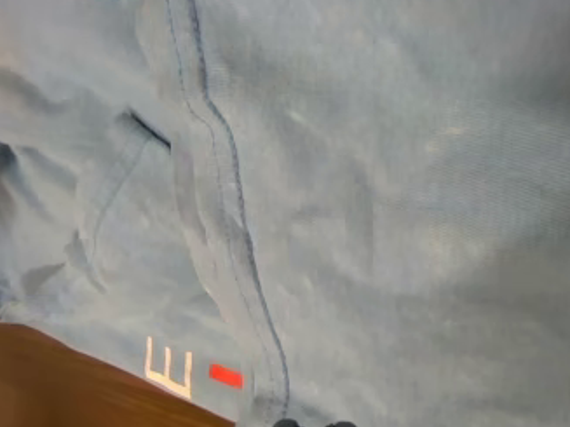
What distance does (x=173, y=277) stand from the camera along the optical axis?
22.8 centimetres

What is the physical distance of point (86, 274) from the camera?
265mm

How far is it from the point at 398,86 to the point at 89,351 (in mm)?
243

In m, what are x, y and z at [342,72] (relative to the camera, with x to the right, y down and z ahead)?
(0.015, -0.037, 0.150)

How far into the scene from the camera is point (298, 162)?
16.6 centimetres

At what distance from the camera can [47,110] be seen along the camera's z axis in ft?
0.77

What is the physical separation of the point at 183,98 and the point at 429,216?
0.262ft

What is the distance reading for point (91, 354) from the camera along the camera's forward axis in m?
0.32

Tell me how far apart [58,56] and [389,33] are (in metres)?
0.14

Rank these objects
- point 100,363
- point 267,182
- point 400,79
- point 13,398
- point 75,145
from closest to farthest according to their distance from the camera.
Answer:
point 400,79, point 267,182, point 75,145, point 100,363, point 13,398

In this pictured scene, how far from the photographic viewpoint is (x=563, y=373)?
0.15m

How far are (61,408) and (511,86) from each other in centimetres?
35.9

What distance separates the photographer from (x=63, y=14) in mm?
204

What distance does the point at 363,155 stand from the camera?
157 mm

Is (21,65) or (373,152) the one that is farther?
(21,65)

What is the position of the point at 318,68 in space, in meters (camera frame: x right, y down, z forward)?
(0.009, -0.038, 0.153)

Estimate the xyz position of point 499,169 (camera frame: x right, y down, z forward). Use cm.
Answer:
(5.4, -1.1, 14.0)

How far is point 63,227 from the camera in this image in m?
0.28

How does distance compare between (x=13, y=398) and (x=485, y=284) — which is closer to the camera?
(x=485, y=284)

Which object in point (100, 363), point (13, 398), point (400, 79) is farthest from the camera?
point (13, 398)

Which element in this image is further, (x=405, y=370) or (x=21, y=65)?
(x=21, y=65)

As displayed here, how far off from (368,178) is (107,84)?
4.32 inches

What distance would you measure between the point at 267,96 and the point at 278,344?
0.289 feet
